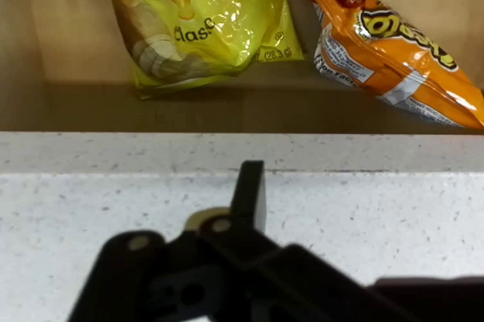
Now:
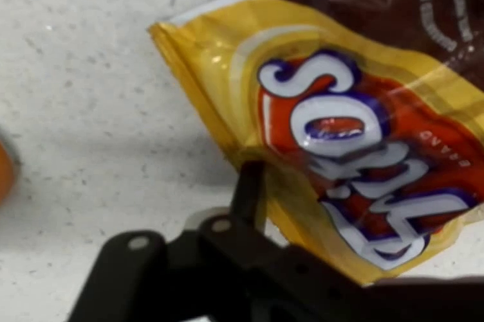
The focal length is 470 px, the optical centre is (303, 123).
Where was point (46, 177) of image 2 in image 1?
out of view
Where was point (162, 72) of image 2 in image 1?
out of view
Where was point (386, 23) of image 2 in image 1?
out of view
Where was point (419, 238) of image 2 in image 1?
out of view
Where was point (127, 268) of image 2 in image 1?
on the gripper
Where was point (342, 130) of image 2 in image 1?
out of view
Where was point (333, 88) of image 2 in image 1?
out of view
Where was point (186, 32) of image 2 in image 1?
out of view
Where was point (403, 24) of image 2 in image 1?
out of view
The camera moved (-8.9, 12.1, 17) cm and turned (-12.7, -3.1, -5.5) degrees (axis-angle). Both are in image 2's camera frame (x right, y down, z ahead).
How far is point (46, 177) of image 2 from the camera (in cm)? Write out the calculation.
Same point in image 1: out of view, so can't triangulate
Depth ≈ 17.3 cm
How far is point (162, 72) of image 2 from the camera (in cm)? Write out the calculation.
Same point in image 1: out of view, so can't triangulate
Depth ≈ 14.4 cm
